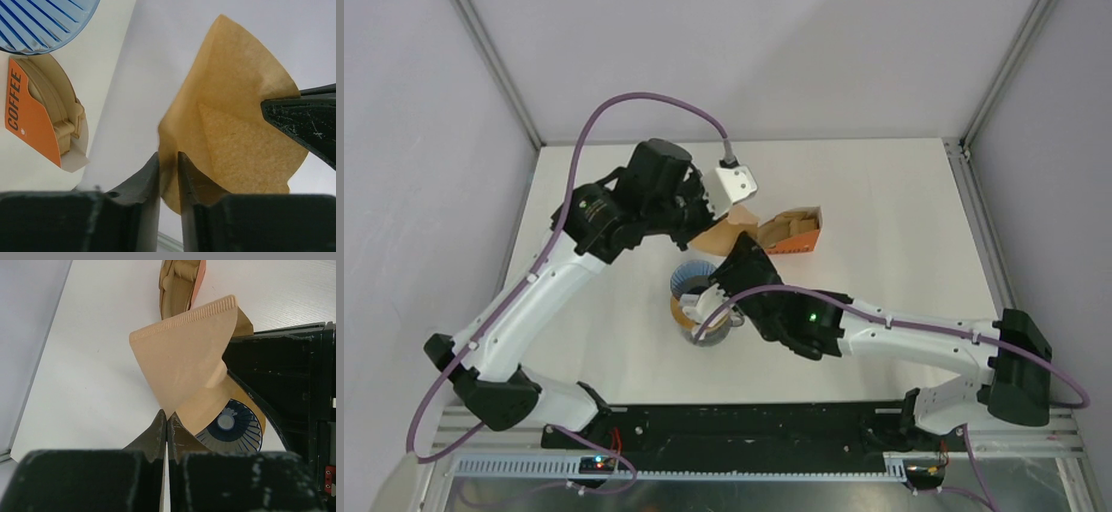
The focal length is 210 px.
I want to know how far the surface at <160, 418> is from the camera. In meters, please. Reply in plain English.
About 0.120 m from the camera.
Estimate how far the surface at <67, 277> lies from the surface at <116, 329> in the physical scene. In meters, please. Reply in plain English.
The distance is about 0.218 m.
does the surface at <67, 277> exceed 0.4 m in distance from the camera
yes
